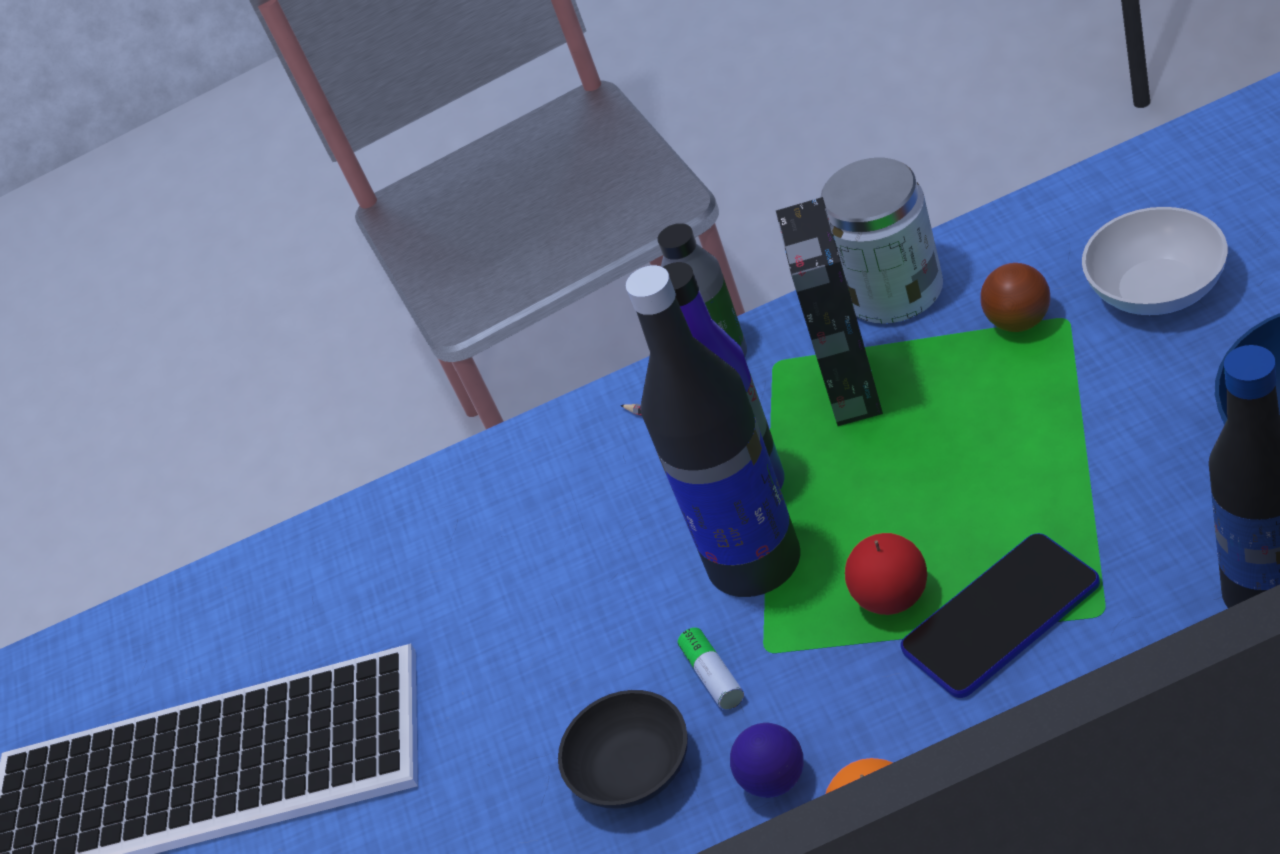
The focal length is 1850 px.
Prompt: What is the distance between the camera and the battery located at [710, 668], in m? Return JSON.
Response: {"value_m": 1.36}

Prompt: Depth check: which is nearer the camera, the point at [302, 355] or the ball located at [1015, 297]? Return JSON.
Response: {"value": "ball located at [1015, 297]"}

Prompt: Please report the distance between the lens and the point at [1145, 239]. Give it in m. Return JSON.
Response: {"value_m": 1.54}

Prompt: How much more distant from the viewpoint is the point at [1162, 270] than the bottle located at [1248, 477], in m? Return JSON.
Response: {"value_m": 0.35}

